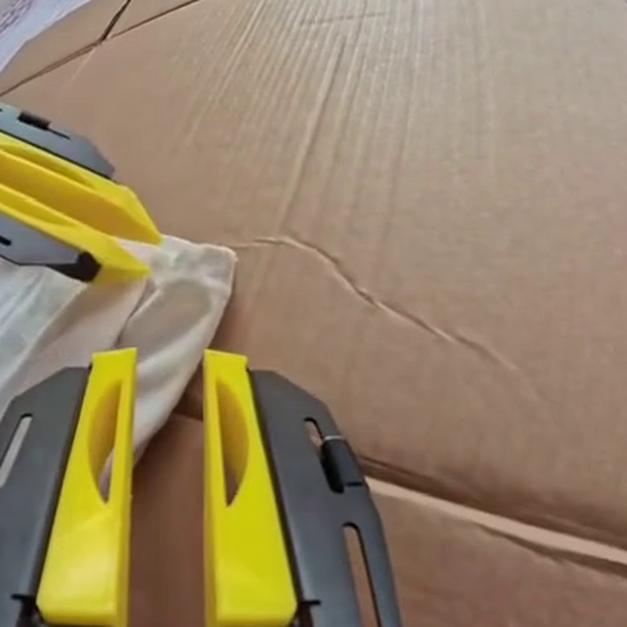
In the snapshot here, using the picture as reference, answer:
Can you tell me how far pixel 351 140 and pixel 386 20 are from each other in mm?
267

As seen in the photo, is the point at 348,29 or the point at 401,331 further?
the point at 348,29

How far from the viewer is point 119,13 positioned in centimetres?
112.3

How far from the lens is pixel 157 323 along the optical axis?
42.3cm

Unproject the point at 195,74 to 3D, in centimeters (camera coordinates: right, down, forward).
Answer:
(-18.3, -43.4, 70.3)

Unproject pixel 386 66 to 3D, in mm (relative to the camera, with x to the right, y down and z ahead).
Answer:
(113, -316, 532)

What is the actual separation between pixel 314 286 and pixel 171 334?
0.484 feet

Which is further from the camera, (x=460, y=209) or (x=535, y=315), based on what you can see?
(x=460, y=209)

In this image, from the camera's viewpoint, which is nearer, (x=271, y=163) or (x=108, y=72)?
(x=271, y=163)

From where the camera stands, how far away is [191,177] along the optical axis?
561 mm

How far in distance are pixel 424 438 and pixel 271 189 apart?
31.9 cm

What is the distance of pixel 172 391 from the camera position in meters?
0.38

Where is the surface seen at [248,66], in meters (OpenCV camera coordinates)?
(-0.081, -0.402, 0.649)

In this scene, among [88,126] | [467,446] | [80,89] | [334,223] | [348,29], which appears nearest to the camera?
[467,446]

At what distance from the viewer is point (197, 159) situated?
576 millimetres

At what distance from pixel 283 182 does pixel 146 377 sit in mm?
268

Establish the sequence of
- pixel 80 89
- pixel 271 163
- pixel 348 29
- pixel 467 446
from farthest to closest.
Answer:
pixel 80 89 > pixel 348 29 > pixel 271 163 > pixel 467 446

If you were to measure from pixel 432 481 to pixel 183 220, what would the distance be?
0.41 metres

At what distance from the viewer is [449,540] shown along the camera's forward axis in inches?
11.22

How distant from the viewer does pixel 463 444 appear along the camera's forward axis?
31.2cm

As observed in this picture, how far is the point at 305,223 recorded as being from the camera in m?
0.46

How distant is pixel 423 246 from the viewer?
0.40 meters
